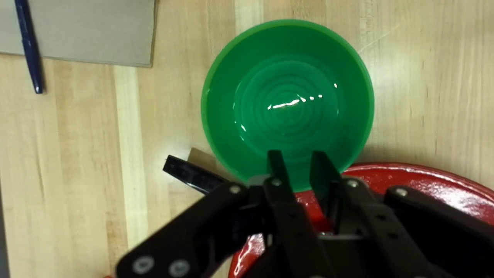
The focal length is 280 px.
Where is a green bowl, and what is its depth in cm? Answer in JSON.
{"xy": [287, 101], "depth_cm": 24.1}
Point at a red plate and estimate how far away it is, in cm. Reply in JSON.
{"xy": [453, 189], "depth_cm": 21.1}
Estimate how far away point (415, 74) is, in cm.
22.6
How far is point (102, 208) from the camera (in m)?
0.32
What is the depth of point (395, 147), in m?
0.23
